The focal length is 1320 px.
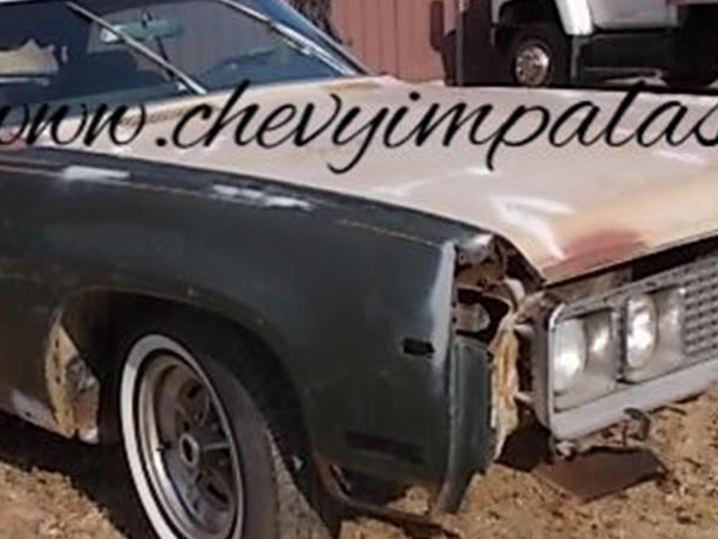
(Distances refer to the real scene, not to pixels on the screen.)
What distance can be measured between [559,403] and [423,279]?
1.51ft

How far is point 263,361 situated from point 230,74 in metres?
1.58

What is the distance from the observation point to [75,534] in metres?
3.81

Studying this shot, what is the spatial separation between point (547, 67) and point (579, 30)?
1.84ft

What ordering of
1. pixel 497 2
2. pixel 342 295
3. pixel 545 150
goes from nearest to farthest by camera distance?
pixel 342 295 → pixel 545 150 → pixel 497 2

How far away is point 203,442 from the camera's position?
3.40 m

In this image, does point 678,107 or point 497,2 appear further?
point 497,2

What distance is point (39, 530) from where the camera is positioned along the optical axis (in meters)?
3.85

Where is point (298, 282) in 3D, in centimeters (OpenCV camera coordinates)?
(-13, 3, 285)

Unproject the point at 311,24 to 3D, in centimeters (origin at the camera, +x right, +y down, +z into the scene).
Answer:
(-18, -95, 510)

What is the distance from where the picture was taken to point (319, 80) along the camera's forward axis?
460 cm

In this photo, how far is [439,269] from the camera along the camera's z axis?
2665mm

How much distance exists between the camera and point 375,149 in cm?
357

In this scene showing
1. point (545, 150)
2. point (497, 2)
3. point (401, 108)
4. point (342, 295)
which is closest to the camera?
point (342, 295)

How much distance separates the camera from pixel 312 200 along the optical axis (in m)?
2.96

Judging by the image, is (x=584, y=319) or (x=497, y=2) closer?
(x=584, y=319)

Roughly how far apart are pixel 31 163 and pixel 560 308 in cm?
153

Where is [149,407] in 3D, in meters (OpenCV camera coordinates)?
(-0.56, 0.37, 3.53)

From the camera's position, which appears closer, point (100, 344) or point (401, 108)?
point (100, 344)

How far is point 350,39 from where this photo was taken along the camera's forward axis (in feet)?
45.0

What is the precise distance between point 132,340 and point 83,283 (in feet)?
0.69

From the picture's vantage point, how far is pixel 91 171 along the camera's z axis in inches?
134

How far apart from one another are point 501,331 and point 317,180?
63 centimetres
